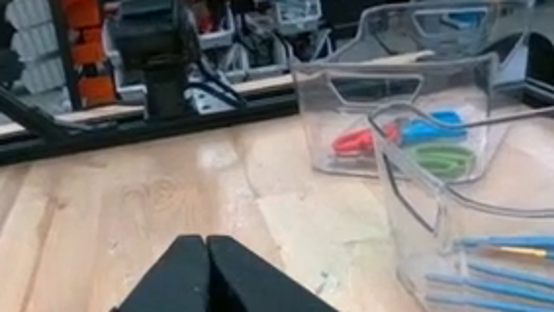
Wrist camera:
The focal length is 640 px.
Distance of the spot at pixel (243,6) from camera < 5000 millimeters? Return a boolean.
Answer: True
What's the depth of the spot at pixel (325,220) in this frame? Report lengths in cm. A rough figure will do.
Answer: 53 centimeters.
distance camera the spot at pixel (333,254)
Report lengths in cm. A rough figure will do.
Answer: 48 centimeters.
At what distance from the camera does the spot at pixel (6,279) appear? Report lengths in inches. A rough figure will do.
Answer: 19 inches.
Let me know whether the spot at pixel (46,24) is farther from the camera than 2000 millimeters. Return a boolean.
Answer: True
